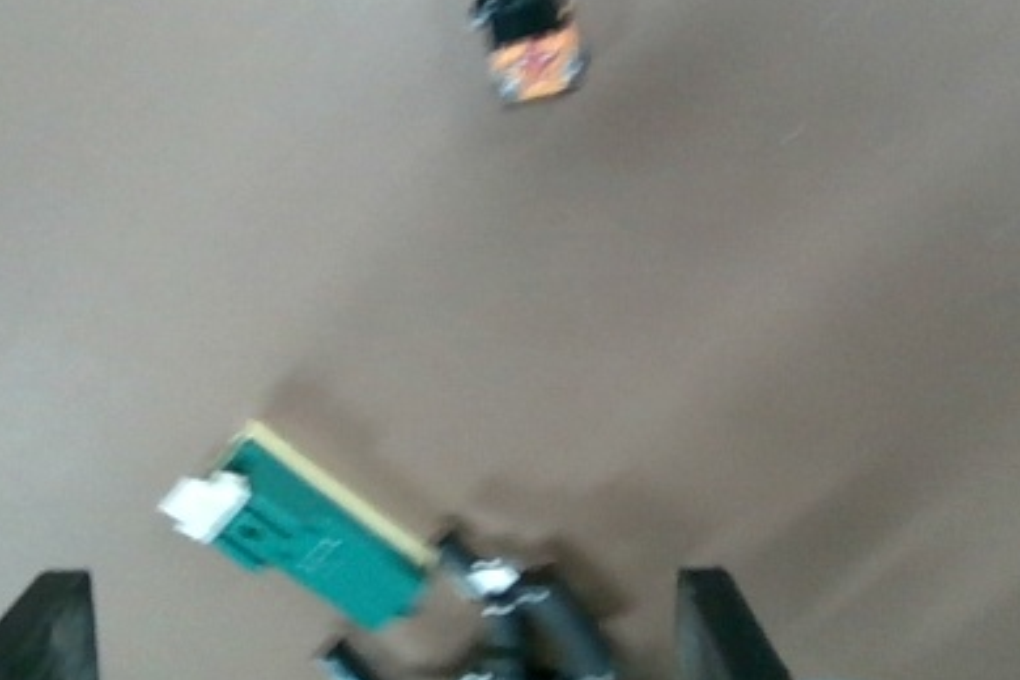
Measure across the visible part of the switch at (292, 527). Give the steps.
Real size ~ 12.5 cm
Opposite edges: (211, 469), (409, 611)
Size in the image = sqrt((409 - 211)**2 + (611 - 469)**2) = 244 px
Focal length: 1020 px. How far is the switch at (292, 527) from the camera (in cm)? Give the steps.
Depth = focal length * real size / size in the image = 1020 * 12.5 / 244 = 52.3 cm
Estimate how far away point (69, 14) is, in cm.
44.8
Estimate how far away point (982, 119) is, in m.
0.43
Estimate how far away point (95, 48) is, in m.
0.45
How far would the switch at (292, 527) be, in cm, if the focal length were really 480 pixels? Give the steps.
Depth = focal length * real size / size in the image = 480 * 12.5 / 244 = 24.6 cm
